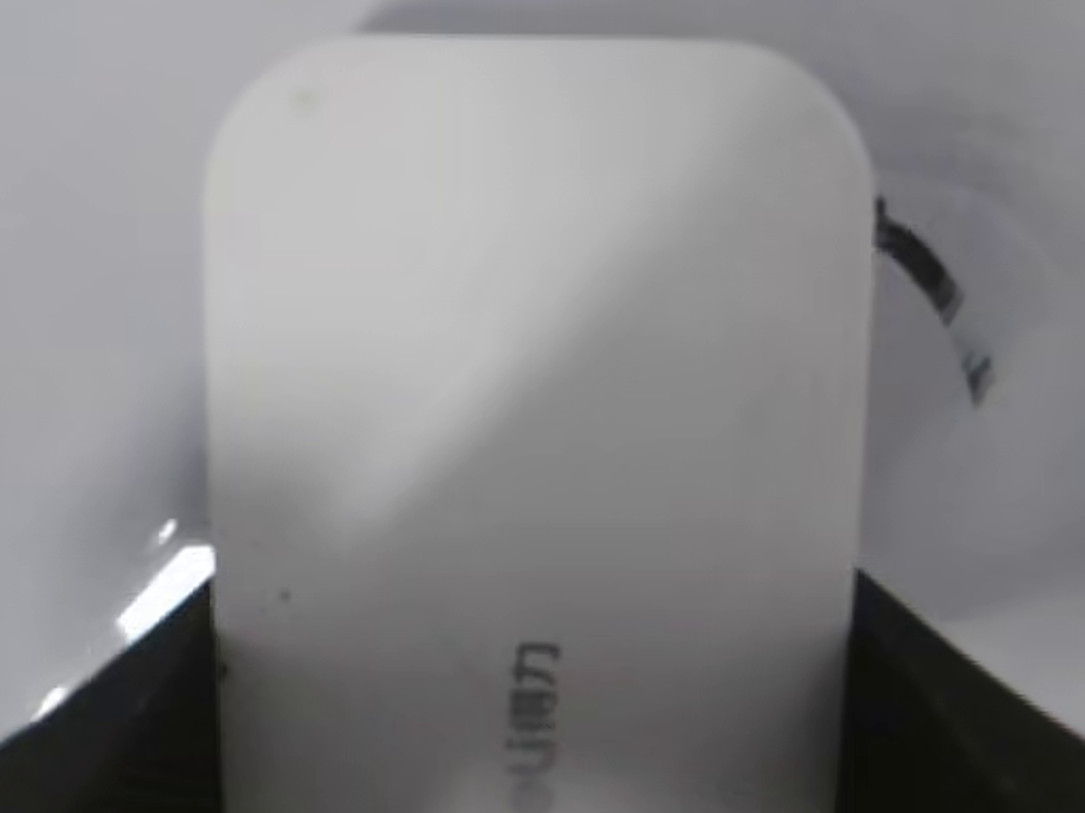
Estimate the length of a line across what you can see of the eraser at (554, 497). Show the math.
Actual span: about 6.1 cm
Edges: (210, 497), (859, 497)
Span in the image = 859 - 210 = 649 px
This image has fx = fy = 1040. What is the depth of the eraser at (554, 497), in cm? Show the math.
Distance from the camera = focal length * actual span / span in the image = 1040 * 6.1 / 649 = 9.8 cm
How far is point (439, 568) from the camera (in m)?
0.10
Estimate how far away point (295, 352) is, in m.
0.10
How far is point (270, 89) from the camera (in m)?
0.09
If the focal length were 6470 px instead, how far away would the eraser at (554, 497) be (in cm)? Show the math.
Distance from the camera = focal length * actual span / span in the image = 6470 * 6.1 / 649 = 60.8 cm
